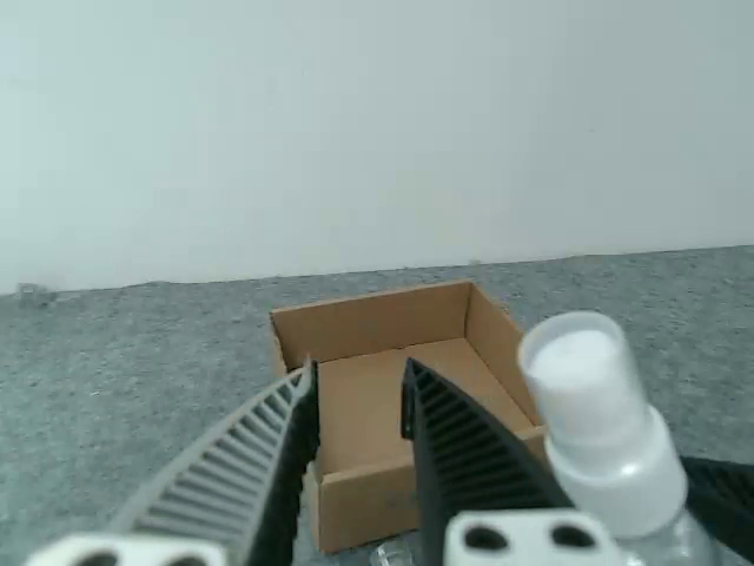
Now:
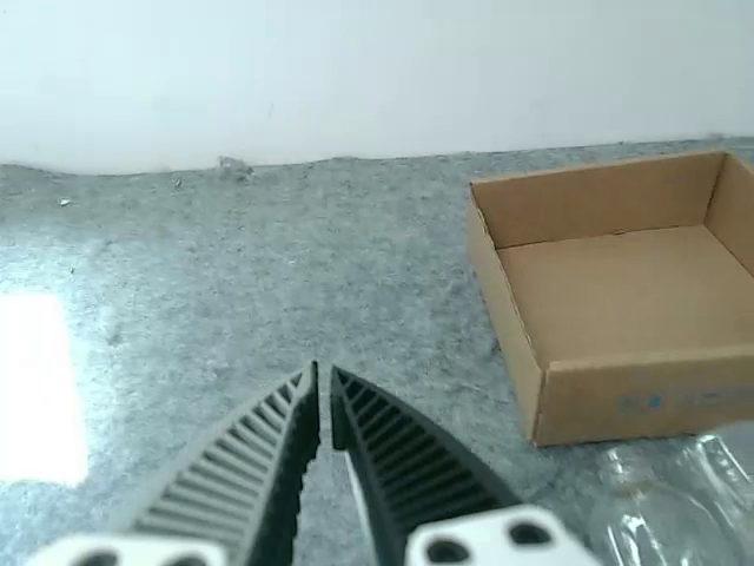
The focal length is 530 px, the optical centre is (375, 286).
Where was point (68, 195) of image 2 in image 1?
out of view
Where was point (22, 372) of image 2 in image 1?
out of view
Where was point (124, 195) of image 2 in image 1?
out of view
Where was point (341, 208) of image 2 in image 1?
[150, 334]
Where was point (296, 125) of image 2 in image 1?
[106, 252]
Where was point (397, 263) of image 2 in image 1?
[205, 388]
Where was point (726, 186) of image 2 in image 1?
[473, 308]
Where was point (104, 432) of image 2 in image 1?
out of view
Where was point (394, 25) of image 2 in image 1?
[202, 169]
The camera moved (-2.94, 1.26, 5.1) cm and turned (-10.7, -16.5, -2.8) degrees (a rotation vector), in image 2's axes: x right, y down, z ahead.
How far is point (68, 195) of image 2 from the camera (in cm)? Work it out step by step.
In image 1: out of view, so can't triangulate
Depth by eye ≈ 57.3 cm
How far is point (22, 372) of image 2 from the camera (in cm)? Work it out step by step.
In image 1: out of view, so can't triangulate
Depth by eye ≈ 39.1 cm
